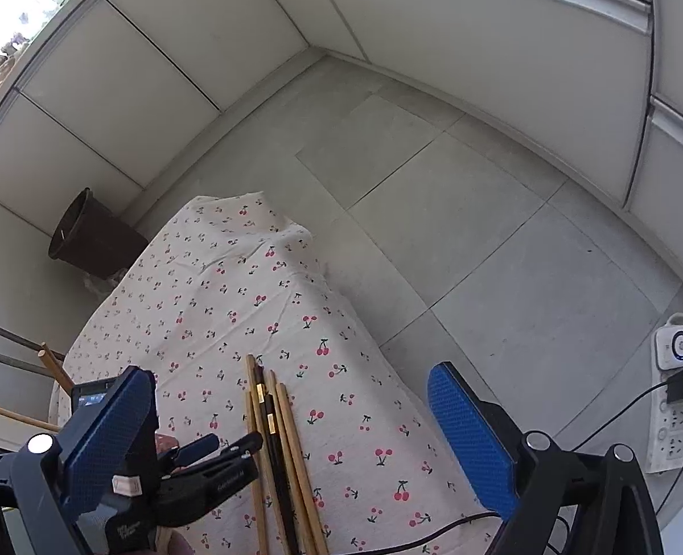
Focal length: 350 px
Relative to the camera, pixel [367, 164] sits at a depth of 30.7 inches.
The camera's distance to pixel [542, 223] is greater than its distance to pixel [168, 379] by 5.5 inches.
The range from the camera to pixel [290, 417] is 12.1 inches.
